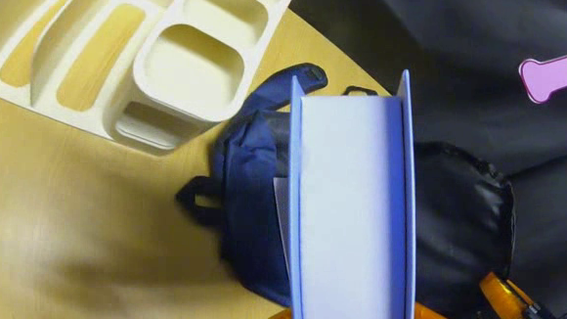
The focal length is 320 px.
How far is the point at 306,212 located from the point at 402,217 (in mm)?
31

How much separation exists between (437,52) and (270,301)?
62.1cm

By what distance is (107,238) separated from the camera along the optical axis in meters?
0.275

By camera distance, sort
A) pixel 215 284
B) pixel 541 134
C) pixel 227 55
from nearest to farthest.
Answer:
1. pixel 227 55
2. pixel 215 284
3. pixel 541 134

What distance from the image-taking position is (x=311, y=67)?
558mm

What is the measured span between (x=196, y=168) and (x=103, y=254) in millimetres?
163

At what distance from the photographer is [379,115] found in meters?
0.100

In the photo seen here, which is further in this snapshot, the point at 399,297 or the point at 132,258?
the point at 132,258

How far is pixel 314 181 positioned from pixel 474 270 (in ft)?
1.112

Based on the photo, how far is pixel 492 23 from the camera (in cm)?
44.4

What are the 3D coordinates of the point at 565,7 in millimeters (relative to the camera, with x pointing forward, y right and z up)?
(326, 493, 349)

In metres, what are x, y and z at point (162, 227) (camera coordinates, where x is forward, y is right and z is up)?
(0.324, -0.140, -0.082)

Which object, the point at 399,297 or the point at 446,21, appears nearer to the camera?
the point at 399,297

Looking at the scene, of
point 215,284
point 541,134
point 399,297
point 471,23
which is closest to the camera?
point 399,297

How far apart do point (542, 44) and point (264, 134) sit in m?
0.588

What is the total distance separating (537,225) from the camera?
0.688 metres

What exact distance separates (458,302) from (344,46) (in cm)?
59.8

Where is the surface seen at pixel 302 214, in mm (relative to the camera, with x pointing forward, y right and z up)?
(100, 6, -20)

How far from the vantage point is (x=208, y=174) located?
0.379 meters

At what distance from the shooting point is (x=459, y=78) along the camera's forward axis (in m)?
0.615

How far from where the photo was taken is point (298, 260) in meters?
0.097

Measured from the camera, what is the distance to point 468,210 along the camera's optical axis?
316mm

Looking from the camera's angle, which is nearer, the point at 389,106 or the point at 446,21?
the point at 389,106
